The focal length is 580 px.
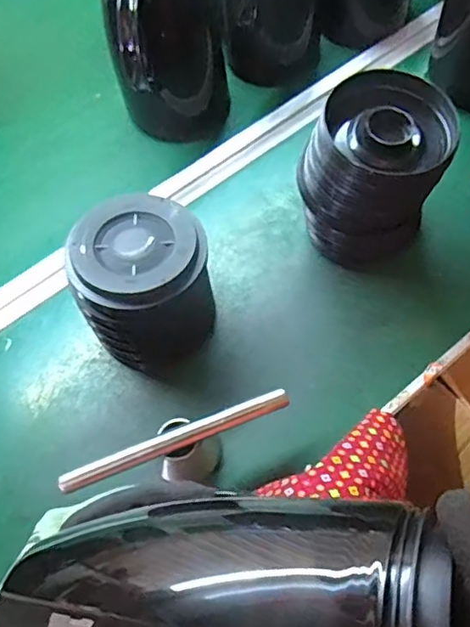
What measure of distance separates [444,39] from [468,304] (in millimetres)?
332

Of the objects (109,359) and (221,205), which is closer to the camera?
(109,359)

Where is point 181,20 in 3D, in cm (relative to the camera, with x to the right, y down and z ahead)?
(-5.7, -32.0, 66.1)

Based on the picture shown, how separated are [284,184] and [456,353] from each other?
0.924 feet

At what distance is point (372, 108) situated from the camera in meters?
0.536

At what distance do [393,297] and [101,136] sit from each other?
423 millimetres

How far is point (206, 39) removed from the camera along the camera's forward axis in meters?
0.687

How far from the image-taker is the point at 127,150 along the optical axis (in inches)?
29.60

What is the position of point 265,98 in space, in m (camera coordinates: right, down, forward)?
(0.042, -0.272, 0.753)

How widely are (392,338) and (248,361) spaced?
5.90 inches

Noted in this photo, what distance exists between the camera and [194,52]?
27.13 inches

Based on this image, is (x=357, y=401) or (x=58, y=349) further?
(x=58, y=349)

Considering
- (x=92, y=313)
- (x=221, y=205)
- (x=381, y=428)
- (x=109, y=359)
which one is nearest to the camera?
(x=381, y=428)

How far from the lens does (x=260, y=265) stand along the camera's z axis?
2.116ft

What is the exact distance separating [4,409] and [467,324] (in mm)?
477

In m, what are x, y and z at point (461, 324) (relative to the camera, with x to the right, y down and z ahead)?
(0.235, 0.012, 0.582)

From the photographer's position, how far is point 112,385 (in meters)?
0.596

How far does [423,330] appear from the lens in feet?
1.921

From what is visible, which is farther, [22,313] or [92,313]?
[22,313]

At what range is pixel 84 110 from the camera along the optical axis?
2.552 ft

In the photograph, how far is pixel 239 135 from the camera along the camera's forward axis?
2.404 feet

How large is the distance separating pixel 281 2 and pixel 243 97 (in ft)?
0.380

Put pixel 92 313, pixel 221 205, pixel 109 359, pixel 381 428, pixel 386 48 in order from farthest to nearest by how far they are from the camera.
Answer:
pixel 386 48 > pixel 221 205 > pixel 109 359 > pixel 92 313 > pixel 381 428
